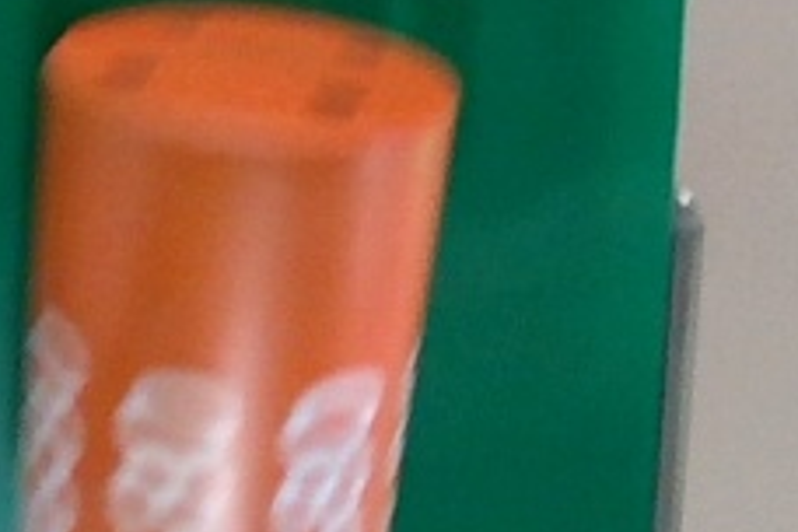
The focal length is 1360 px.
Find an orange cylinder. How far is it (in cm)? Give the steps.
Pixel: (225, 407)
Edge pixels: (26, 366), (403, 424)
Apparent size = √((403 − 26)² + (424 − 366)²) = 381 px
Actual size ≈ 4.3 cm
Distance from the camera = focal length × actual size / apparent size = 1360 × 4.3 / 381 = 15.3 cm
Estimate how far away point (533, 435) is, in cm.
20.1
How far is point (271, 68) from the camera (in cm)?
14.8
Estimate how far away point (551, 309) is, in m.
0.193
